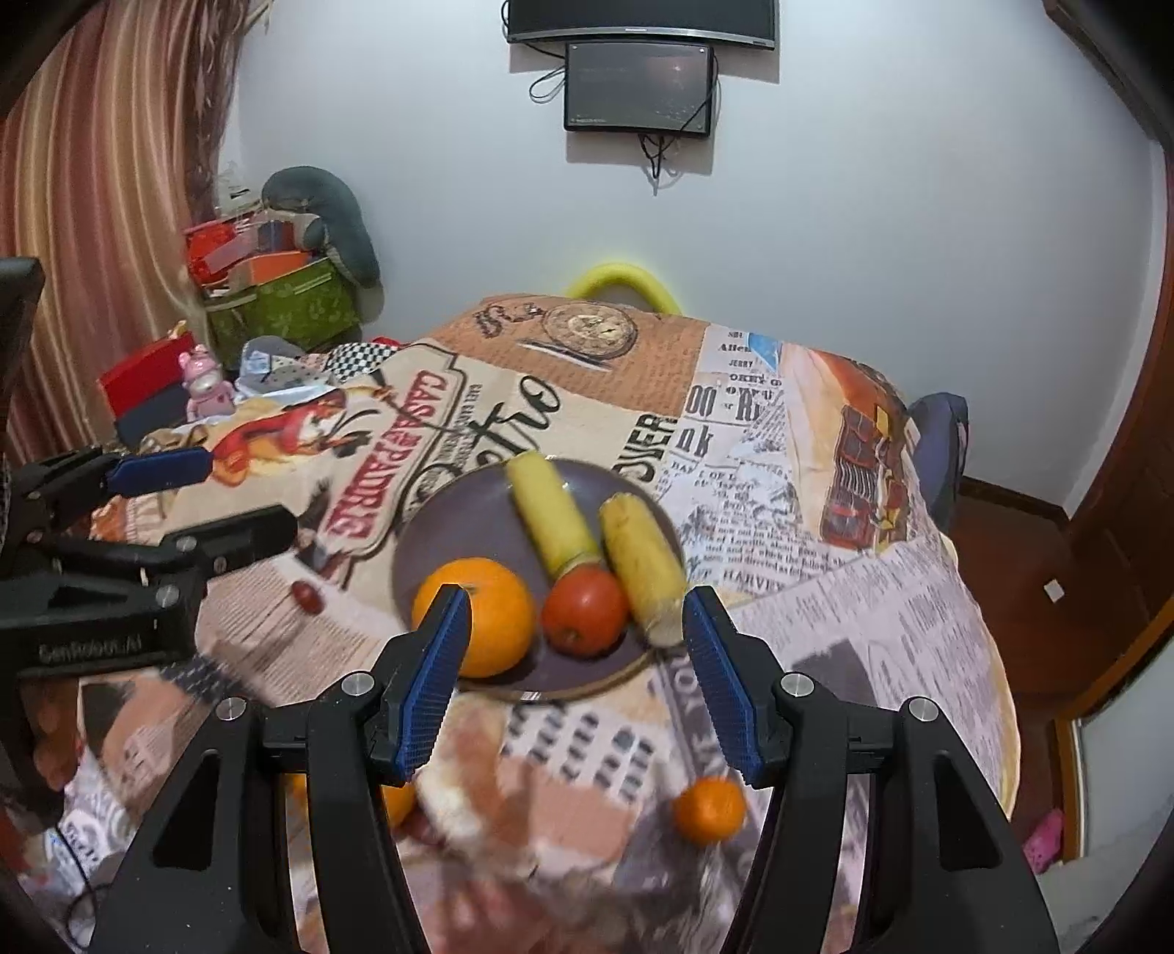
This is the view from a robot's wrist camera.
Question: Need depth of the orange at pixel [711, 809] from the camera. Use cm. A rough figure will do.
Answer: Approximately 17 cm

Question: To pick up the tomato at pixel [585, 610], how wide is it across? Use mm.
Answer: Approximately 46 mm

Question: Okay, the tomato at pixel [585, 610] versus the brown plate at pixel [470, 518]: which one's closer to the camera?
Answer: The tomato

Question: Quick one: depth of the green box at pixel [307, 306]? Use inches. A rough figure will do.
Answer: Approximately 50 in

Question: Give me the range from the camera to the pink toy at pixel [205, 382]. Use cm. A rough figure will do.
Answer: Approximately 71 cm

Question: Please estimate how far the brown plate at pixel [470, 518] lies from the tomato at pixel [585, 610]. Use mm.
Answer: Approximately 132 mm

